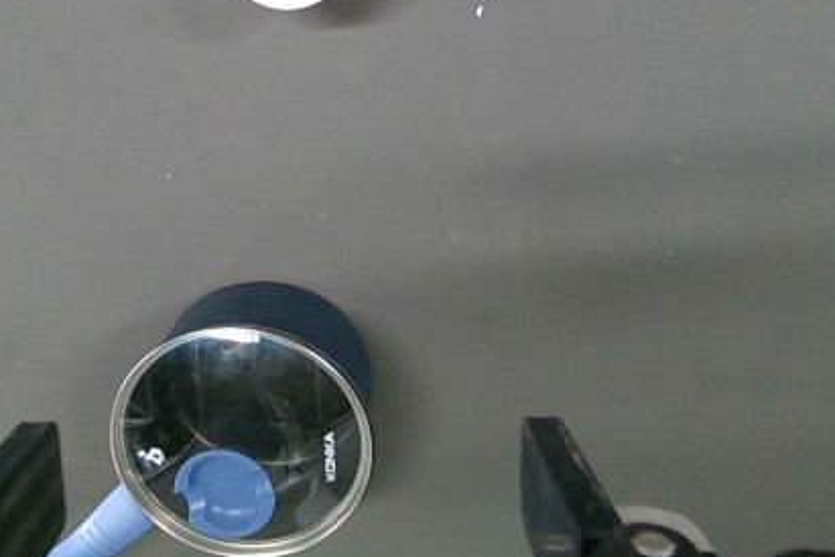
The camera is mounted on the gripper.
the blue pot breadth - 16 cm
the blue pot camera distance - 49 cm
